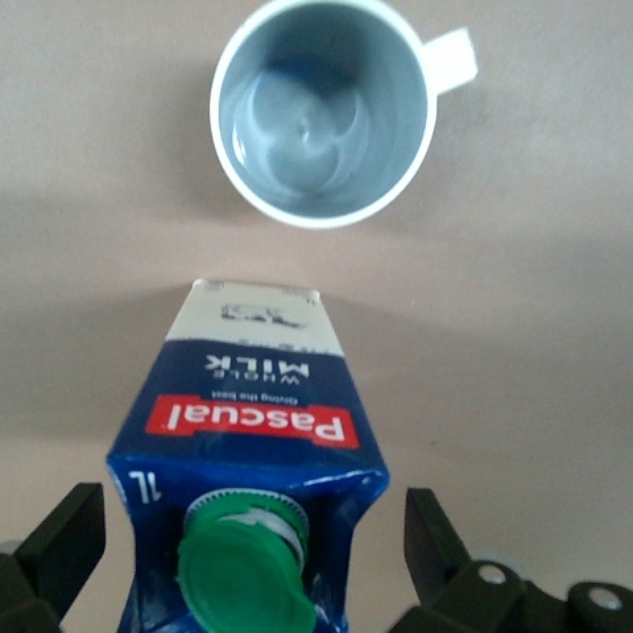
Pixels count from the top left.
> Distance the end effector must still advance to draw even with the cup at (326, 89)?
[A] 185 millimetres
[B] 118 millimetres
B
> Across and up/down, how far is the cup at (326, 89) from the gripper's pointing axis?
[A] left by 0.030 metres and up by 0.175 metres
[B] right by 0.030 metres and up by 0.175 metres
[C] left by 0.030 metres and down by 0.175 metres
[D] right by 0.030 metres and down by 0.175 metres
B
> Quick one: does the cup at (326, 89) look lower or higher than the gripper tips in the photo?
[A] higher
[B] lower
A
